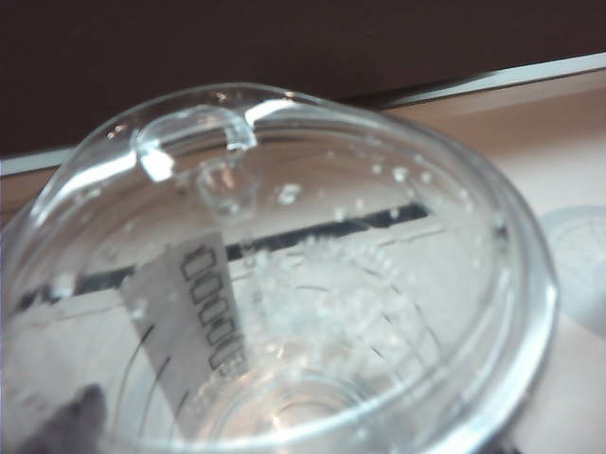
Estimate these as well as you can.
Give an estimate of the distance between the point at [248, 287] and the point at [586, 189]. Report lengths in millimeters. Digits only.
224
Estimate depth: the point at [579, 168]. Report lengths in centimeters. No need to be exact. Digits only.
30
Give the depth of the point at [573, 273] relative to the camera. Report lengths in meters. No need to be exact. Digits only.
0.23
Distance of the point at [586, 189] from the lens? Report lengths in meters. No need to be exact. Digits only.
0.28
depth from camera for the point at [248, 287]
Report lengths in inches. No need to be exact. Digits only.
9
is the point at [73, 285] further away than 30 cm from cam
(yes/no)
no
